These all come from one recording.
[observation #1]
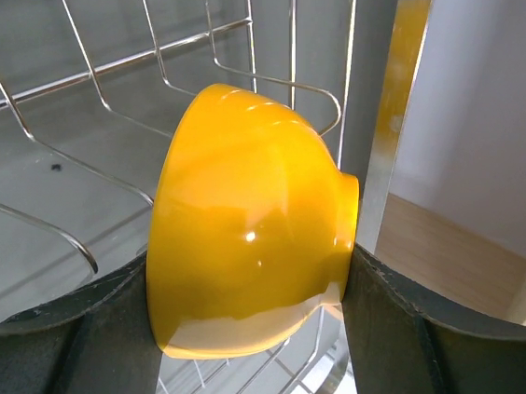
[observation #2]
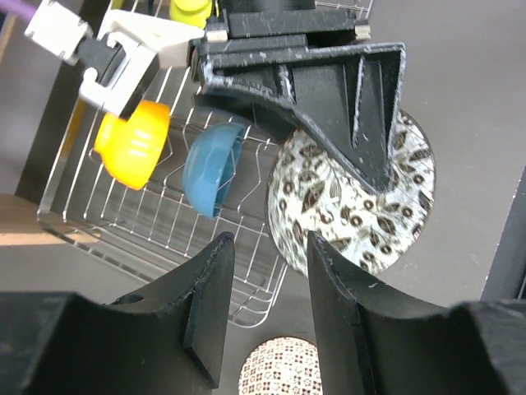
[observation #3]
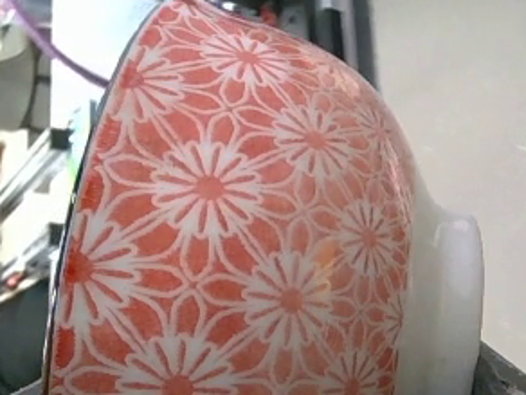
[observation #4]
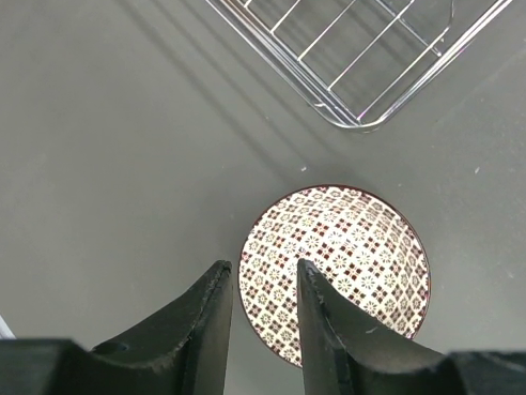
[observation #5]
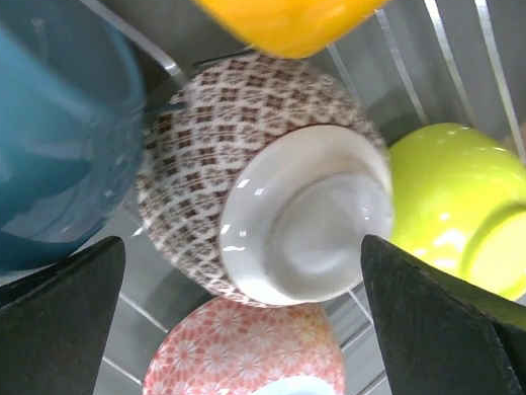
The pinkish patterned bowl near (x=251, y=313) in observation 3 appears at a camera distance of 8.8 centimetres.
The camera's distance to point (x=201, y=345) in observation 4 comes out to 7.8 centimetres.
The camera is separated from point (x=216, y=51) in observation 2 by 13.5 centimetres.
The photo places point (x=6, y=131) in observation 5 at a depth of 7.9 centimetres.
